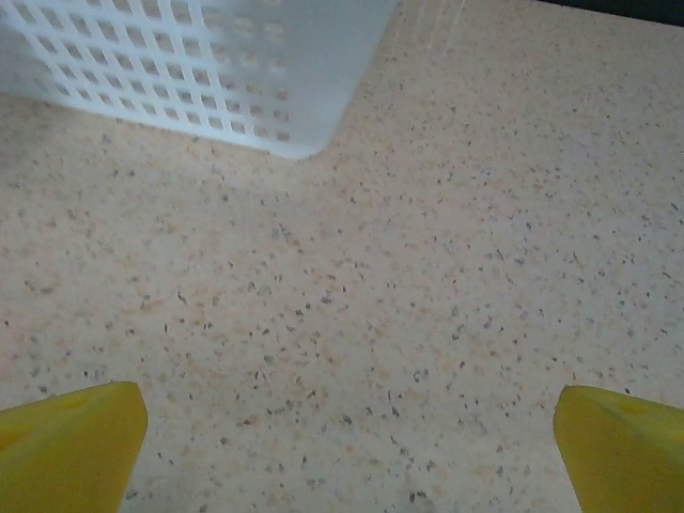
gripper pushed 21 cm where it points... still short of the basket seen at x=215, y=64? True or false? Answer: false
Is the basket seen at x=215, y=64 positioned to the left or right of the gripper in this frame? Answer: left
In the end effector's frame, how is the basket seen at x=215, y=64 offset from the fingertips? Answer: left: 5.0 cm, up: 6.6 cm and forward: 10.0 cm
